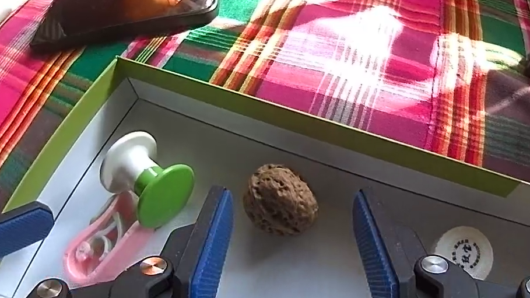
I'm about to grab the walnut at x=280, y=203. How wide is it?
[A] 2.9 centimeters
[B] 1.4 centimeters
[A] 2.9 centimeters

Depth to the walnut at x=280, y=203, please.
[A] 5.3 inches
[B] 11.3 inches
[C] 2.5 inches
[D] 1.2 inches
[A] 5.3 inches

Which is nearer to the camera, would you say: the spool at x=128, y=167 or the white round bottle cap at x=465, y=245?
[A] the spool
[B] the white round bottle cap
[B] the white round bottle cap

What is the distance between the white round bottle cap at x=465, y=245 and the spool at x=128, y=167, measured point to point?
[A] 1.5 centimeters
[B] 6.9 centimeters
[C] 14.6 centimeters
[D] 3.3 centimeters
[C] 14.6 centimeters

